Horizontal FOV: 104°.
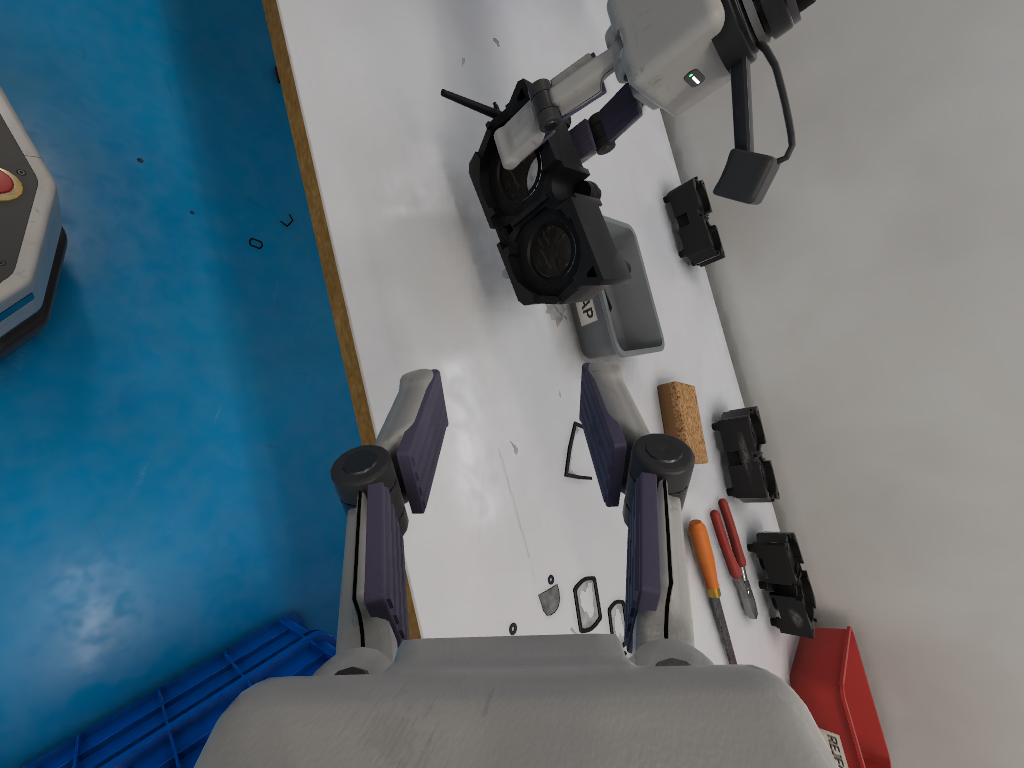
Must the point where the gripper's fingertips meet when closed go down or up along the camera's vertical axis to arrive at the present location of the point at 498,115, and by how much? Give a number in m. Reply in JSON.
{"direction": "up", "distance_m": 0.210}

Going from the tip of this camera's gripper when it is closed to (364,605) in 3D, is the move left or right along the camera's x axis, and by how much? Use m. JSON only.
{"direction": "left", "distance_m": 0.027}

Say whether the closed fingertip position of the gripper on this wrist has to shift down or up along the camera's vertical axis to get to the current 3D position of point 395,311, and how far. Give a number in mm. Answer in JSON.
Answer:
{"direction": "up", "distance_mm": 63}

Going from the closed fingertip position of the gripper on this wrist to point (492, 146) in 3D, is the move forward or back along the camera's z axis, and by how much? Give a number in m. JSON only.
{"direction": "forward", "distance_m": 0.179}

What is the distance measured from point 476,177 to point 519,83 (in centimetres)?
6.9

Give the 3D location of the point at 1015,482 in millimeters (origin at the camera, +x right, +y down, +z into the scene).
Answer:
(749, 147, 596)

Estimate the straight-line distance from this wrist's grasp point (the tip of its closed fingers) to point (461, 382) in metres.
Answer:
0.185

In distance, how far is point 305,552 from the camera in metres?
0.885

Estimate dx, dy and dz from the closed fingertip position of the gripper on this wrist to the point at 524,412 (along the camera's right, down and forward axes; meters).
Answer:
(0.011, 0.015, 0.223)

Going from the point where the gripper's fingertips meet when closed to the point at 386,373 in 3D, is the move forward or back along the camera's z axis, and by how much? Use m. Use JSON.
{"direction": "forward", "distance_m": 0.137}

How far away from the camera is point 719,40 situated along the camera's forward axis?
20.2 cm

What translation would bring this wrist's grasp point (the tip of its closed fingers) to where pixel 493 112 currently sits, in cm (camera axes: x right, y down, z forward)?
(-1.4, -22.0, 17.2)

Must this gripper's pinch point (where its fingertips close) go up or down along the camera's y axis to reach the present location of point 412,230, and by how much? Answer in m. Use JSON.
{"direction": "up", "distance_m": 0.131}

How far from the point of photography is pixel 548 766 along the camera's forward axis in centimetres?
4.1

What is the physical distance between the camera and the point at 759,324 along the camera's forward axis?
0.794 meters

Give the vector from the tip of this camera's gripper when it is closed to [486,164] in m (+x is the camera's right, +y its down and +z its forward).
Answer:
(-0.021, -0.186, 0.184)

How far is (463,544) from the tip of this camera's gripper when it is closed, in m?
0.185

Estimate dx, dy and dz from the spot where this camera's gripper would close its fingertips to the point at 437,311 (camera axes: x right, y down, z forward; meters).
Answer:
(-0.059, -0.068, 0.179)

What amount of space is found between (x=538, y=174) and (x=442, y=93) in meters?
0.084

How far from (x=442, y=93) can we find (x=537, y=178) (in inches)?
3.33
